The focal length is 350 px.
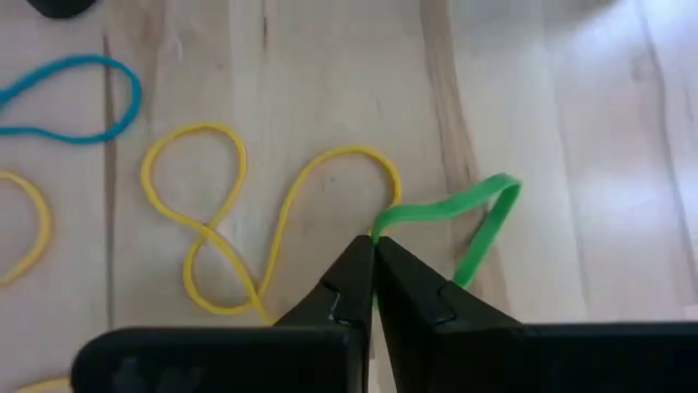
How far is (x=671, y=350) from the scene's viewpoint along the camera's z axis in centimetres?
3.5

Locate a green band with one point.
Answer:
(491, 227)

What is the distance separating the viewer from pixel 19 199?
4.50 inches

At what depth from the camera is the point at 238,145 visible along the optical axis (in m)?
0.127

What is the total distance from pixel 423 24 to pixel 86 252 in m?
0.151

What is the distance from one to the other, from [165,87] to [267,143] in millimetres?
41

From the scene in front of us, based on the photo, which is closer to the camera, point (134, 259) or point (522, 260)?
point (134, 259)

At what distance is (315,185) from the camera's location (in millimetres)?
131

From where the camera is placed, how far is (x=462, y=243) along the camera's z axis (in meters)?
0.138

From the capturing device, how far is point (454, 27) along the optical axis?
0.489ft

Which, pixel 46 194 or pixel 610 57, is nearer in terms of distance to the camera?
pixel 46 194

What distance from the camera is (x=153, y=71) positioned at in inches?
4.98

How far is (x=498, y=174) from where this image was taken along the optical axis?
0.144m

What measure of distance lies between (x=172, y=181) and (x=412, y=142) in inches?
3.51

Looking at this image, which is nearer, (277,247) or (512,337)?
(512,337)

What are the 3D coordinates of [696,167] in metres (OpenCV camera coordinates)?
(0.160, -0.012, 0.161)

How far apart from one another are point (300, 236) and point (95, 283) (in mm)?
68

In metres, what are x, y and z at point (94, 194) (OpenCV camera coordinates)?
(-0.085, 0.000, 0.118)
